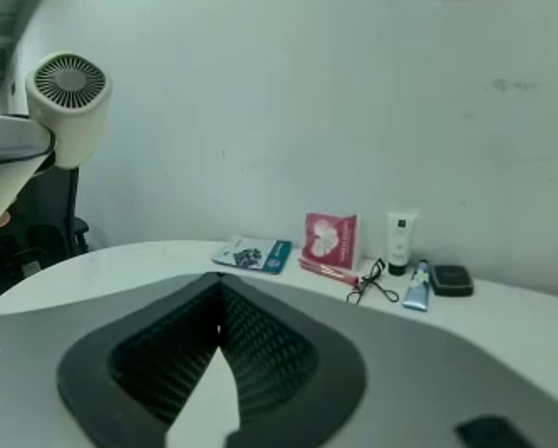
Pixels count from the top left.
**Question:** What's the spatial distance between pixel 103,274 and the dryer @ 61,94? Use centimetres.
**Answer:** about 45.2 cm

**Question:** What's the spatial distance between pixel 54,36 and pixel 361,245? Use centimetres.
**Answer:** about 184.0 cm

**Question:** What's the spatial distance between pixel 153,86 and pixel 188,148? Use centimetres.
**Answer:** about 23.8 cm

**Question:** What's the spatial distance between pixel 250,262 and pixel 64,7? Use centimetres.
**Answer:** about 160.4 cm

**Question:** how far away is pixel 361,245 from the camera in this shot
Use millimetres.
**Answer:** about 504 mm

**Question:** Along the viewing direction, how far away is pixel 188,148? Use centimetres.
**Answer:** about 62.7 cm

